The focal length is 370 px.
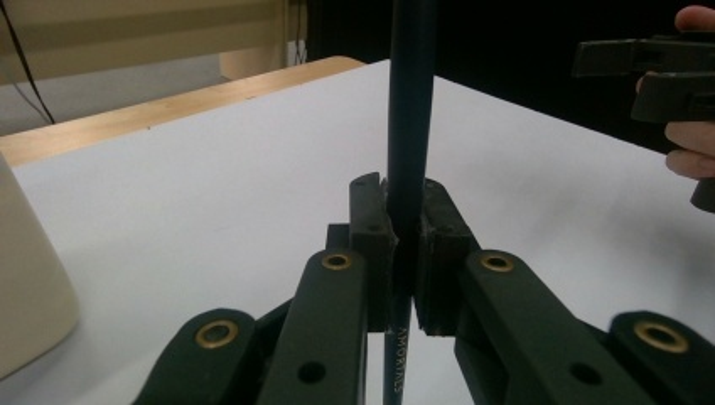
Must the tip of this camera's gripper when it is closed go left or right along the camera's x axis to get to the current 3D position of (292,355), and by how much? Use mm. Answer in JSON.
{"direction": "left", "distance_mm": 19}

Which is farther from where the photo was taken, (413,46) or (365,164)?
(365,164)

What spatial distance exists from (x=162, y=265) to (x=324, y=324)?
0.667 feet

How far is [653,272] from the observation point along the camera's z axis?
27.0 centimetres

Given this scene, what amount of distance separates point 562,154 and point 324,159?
0.862 ft

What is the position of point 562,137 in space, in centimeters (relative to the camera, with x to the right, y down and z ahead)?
(24.5, -7.8, 43.5)

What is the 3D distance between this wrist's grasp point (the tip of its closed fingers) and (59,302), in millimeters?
165

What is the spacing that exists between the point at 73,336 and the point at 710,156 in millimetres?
392

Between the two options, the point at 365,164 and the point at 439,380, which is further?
the point at 365,164

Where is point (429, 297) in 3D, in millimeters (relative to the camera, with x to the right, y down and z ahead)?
(16, 22, 83)

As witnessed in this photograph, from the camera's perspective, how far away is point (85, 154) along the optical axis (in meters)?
0.305

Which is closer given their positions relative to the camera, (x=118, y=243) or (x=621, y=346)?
(x=621, y=346)

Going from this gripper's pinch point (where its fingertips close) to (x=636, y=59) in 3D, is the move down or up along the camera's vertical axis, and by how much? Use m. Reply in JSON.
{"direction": "up", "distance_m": 0.104}

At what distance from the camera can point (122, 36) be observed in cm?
131.4

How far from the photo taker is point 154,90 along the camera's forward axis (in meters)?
1.987

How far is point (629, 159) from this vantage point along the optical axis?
405 millimetres

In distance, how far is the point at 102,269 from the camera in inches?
8.55

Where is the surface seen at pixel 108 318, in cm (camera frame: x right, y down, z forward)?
(-13.3, 6.1, 19.3)

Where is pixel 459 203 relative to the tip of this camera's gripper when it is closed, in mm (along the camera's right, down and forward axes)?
(77, -1, 200)

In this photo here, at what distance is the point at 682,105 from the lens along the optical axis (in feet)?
0.615

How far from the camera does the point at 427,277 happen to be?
8.2 centimetres

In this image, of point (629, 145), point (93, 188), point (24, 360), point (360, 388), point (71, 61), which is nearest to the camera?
point (360, 388)

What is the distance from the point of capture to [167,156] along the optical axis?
318mm

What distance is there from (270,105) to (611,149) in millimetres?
396

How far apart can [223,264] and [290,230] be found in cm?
5.2

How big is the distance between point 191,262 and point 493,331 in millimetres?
212

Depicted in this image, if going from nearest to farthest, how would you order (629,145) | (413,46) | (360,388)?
(360,388)
(413,46)
(629,145)
